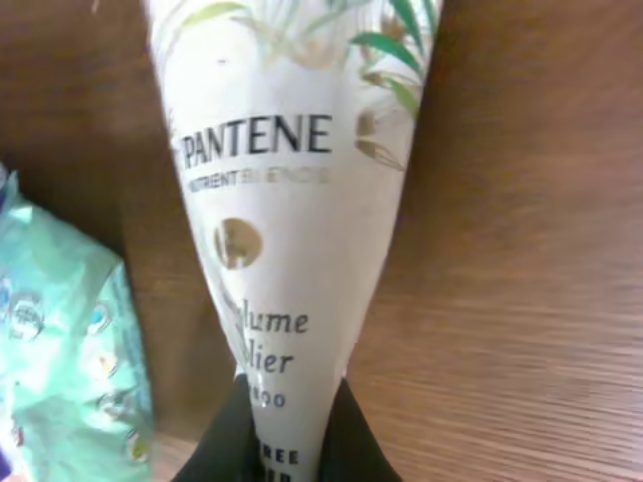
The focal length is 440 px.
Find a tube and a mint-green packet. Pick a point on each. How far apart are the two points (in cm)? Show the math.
Tube: pixel (291, 75), depth ≈ 6.0 cm
Mint-green packet: pixel (82, 414), depth ≈ 14.9 cm
Offset in the image plane ≈ 10.9 cm
Depth offset = 14.9 - 6.0 = 8.9 cm
Total distance = √(offset in the image plane² + depth offset²) = √(10.9² + 8.9²) = 14.1 cm
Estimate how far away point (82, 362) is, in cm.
14.6
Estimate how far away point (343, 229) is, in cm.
6.5
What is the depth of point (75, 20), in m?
0.14
